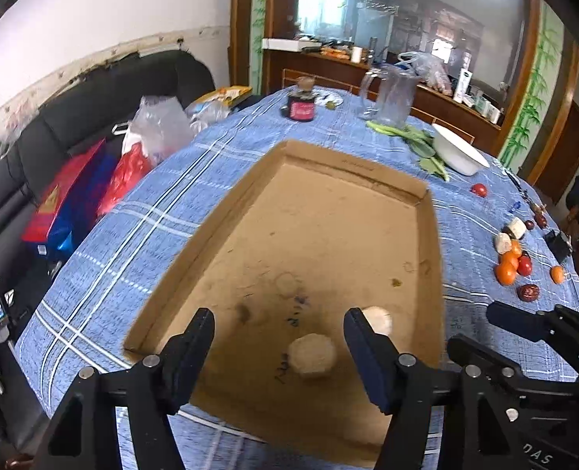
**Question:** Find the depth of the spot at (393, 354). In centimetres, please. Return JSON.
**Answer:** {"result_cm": 7.5}

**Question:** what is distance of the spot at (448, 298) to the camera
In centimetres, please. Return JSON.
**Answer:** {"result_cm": 20.6}

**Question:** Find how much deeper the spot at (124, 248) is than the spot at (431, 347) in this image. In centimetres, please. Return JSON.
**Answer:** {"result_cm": 5.3}

